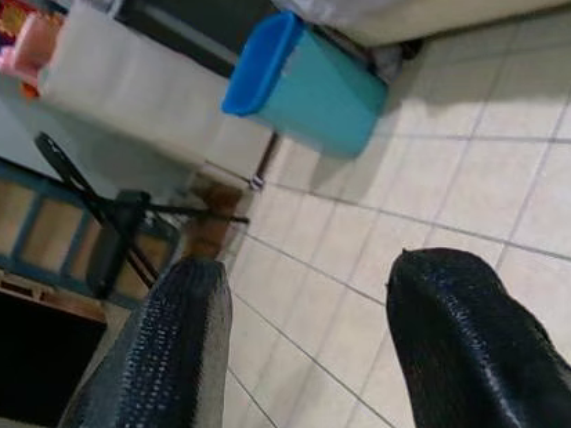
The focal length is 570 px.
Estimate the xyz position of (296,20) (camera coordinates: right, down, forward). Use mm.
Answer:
(23, -420, 1229)

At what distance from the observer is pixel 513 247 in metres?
0.87

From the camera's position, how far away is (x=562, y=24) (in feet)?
2.94

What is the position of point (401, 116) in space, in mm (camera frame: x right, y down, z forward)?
(245, -206, 1204)

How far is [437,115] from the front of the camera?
43.19 inches

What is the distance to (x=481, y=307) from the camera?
0.236 ft

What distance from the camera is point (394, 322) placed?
97mm

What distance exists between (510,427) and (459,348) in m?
0.01

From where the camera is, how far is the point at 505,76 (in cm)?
96.3

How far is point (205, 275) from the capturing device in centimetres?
8.2

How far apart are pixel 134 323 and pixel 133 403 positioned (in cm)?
1.6

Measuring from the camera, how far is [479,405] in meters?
0.06

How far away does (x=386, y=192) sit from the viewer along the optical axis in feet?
3.90

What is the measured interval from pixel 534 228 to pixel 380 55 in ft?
1.99

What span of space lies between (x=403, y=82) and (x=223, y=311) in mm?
1214

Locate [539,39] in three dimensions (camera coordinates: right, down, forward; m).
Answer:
(0.411, -0.282, 0.922)

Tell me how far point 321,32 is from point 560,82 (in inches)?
21.42
